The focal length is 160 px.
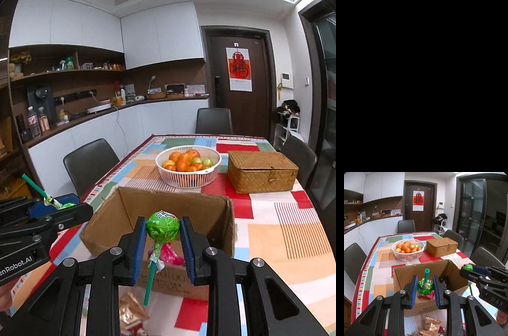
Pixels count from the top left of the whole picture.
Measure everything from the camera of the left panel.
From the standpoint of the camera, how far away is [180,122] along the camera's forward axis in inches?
77.87

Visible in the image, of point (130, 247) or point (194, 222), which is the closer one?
point (130, 247)

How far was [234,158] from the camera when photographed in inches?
20.85

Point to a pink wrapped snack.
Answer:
(170,254)

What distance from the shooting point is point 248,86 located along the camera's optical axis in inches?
74.28

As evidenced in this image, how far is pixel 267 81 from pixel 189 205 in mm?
2415

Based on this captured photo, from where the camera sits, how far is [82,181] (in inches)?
32.63

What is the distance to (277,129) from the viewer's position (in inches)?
71.46

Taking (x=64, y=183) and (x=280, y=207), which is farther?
(x=64, y=183)

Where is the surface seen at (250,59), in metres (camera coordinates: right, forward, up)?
(1.187, 1.667, 1.586)

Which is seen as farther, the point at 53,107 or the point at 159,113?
the point at 159,113

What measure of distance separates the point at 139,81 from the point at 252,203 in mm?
2287

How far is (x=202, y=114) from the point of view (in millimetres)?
1639

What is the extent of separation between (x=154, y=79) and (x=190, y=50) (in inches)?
28.46

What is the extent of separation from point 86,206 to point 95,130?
1.336 m

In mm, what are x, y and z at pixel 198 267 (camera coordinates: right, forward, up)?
(15, 65, -48)

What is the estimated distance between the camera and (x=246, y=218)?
398mm

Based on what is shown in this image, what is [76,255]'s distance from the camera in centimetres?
32.7
